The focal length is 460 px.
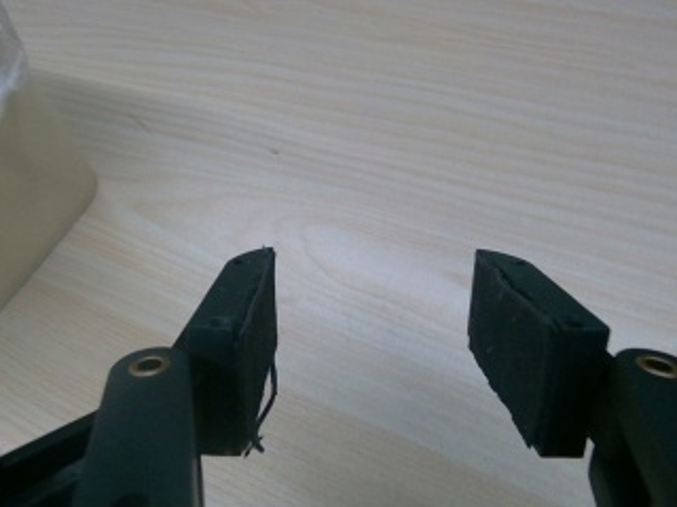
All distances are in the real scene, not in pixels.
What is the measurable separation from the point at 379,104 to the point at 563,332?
0.21 m

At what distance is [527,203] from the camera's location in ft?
0.69

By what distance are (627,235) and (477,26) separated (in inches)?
6.68

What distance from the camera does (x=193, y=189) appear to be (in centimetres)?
23.3

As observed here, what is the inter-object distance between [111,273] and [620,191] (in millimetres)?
237

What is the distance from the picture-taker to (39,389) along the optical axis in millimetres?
181

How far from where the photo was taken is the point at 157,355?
69mm

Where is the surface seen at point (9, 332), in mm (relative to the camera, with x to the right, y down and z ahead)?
(-142, 34, 196)

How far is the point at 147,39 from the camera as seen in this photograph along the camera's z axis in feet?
1.04

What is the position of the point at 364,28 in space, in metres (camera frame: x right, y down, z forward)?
(0.017, -0.148, 0.301)

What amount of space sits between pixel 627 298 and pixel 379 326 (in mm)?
99

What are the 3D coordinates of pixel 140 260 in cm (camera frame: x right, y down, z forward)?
(-9.2, 0.3, 21.2)

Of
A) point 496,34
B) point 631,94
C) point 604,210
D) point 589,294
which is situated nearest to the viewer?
point 589,294

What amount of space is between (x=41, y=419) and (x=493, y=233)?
199 mm

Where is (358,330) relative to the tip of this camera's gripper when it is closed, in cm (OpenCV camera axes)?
(0.0, 2.4, 7.1)

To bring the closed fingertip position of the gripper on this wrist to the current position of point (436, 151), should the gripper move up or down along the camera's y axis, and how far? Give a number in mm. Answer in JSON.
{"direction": "up", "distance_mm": 59}

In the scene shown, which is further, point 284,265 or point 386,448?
point 284,265

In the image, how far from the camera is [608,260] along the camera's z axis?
0.19 metres

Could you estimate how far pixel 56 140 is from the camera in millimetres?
206

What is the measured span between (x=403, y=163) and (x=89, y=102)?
200 millimetres

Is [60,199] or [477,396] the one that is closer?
[477,396]

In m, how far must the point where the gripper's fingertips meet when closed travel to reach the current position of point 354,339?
0.07

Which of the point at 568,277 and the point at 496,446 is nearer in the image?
the point at 496,446

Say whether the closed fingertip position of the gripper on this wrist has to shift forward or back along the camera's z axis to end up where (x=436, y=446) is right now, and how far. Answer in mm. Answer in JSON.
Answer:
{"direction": "forward", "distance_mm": 45}

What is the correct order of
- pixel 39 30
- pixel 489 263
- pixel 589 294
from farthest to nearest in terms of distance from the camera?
pixel 39 30
pixel 589 294
pixel 489 263

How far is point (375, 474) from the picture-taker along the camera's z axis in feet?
0.51

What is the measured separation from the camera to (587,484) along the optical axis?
147 millimetres
